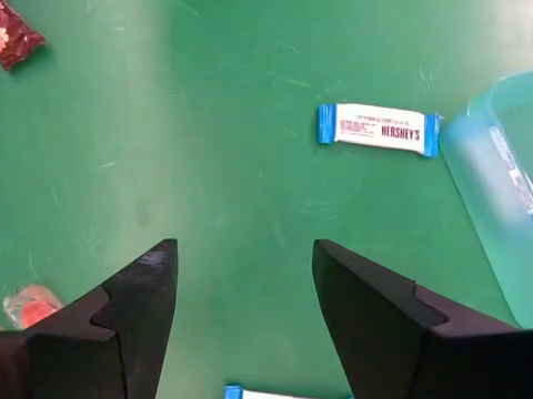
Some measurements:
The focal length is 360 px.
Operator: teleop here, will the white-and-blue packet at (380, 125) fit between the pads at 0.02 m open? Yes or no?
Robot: No
